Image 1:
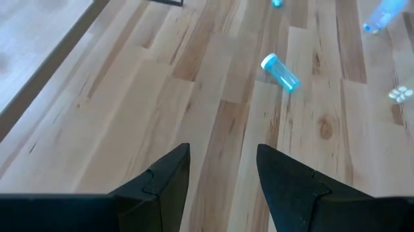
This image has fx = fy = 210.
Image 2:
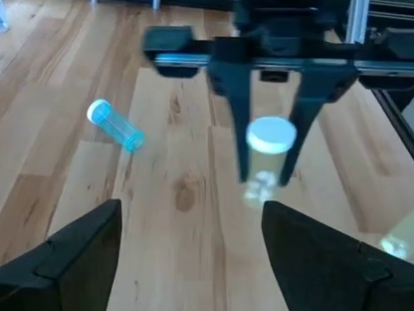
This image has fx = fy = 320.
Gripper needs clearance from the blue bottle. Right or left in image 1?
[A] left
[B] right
A
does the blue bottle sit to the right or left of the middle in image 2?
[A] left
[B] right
A
